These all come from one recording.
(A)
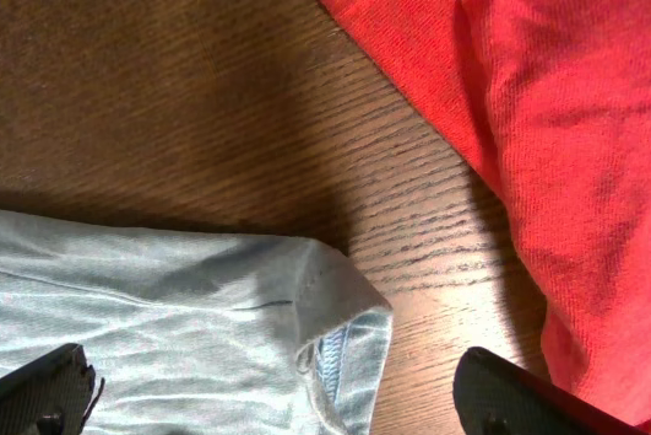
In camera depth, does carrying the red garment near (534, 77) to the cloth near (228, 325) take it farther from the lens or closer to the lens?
Farther.
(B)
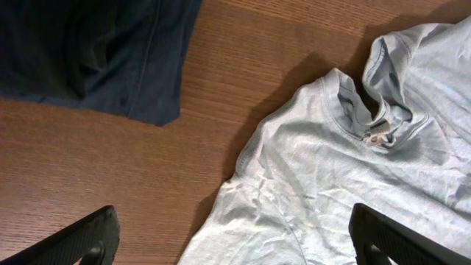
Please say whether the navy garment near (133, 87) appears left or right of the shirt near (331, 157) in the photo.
Left.
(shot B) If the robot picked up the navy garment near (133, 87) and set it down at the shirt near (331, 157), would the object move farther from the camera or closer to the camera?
Farther.
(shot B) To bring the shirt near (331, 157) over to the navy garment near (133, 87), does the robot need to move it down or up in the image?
Up.
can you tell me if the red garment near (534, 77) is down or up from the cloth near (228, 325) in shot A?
Up.
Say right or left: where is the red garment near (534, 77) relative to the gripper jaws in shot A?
Right.
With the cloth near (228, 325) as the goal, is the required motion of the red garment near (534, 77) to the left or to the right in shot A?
Left.
